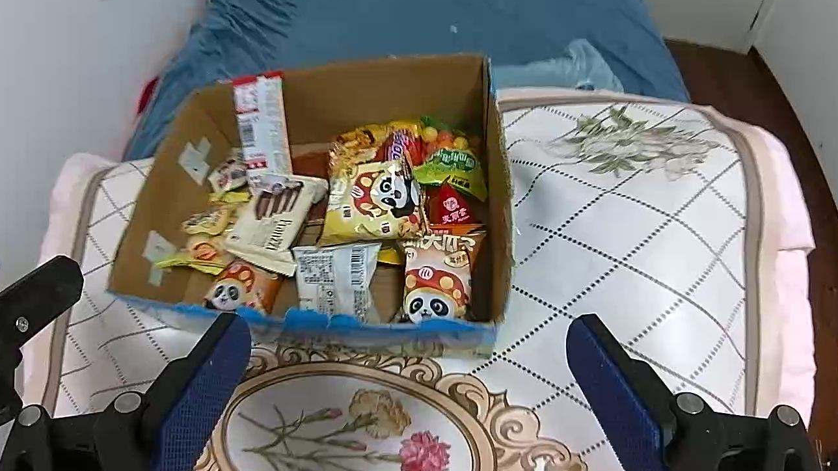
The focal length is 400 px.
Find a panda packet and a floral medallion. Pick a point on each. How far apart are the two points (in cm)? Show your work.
Panda packet: pixel (440, 260), depth: about 31.5 cm
Floral medallion: pixel (375, 462), depth: about 28.6 cm
Difference across the image: about 18.1 cm
Depth difference = 31.5 - 28.6 = 2.9 cm
Total distance = sqrt(difference across the image^2 + depth difference^2) = sqrt(18.1^2 + 2.9^2) = 18.3 cm
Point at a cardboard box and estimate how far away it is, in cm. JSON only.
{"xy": [332, 98], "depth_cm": 41.0}
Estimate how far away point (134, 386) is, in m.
0.315
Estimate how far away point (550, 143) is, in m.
0.414
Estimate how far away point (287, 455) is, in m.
0.291
